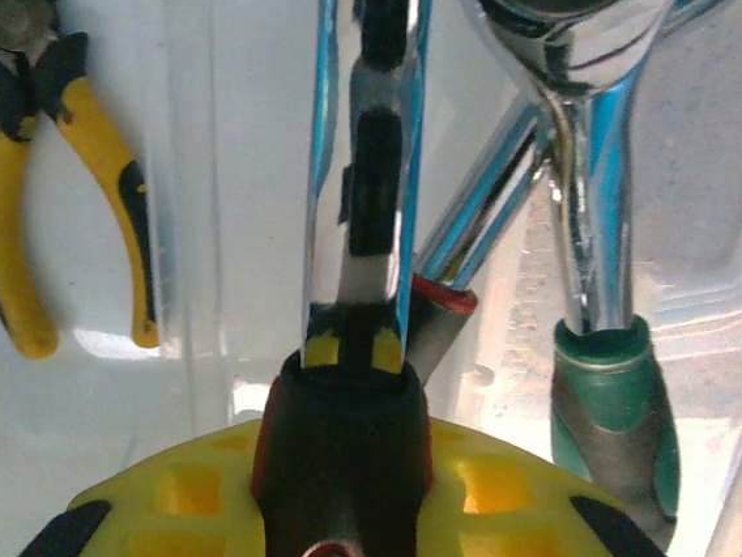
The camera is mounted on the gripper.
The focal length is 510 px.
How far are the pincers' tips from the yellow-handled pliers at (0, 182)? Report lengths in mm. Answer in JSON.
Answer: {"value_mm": 127}
